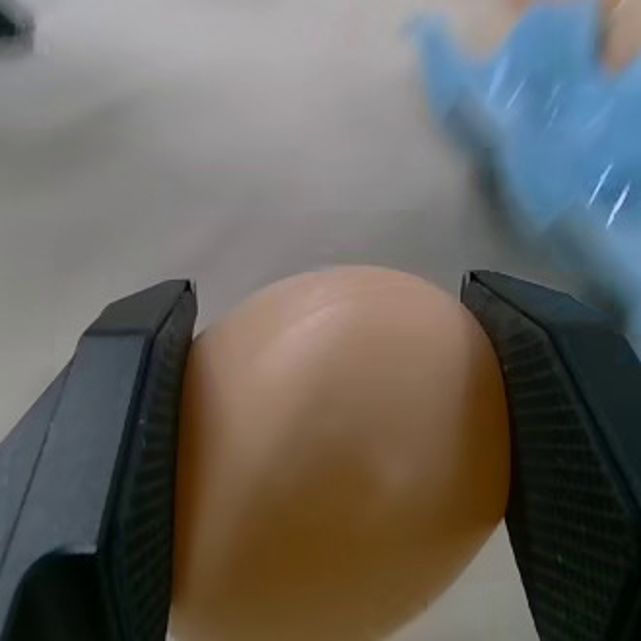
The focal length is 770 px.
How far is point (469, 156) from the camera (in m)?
0.206
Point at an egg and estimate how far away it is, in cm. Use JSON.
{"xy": [344, 439], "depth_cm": 7.3}
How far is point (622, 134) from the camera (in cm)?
16.5
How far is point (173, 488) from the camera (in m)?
0.075
